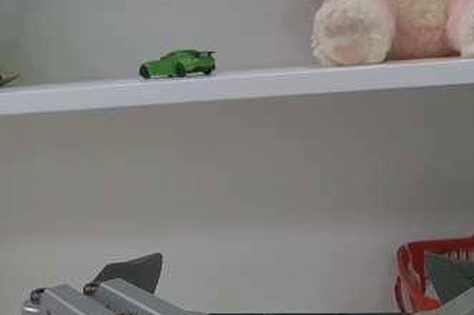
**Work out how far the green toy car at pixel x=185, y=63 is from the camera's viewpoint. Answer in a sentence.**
That's 513mm.

